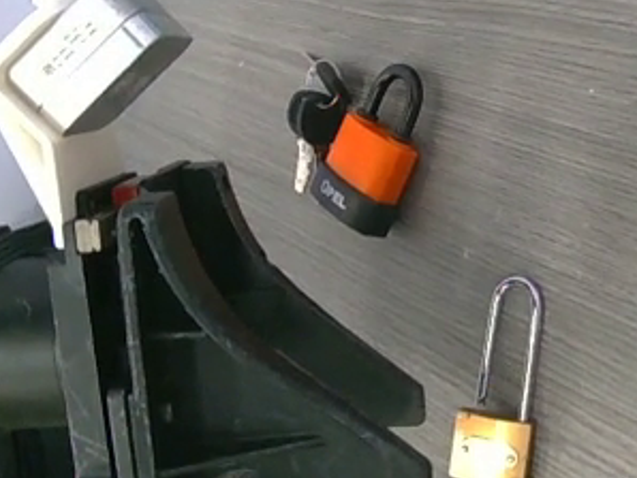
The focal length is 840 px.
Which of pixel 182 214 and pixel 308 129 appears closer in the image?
pixel 182 214

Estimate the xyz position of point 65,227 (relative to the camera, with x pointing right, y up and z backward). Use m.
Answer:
(-0.068, 0.003, -0.239)

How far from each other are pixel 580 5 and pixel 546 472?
179 mm

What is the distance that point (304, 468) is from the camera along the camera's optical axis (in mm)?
224

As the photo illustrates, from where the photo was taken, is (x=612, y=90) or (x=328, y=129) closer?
(x=612, y=90)

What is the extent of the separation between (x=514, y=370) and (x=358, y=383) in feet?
0.305

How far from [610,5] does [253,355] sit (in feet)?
0.537

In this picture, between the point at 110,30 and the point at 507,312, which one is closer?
the point at 110,30

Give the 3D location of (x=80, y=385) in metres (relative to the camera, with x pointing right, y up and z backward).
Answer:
(-0.063, -0.039, -0.237)

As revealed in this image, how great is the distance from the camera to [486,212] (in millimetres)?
327

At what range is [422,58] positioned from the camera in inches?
13.53

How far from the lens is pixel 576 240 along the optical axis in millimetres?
294

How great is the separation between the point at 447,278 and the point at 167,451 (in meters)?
0.158

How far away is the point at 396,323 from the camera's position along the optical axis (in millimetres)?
382

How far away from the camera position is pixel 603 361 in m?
0.292

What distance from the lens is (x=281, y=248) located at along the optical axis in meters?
0.451

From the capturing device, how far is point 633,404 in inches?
11.15
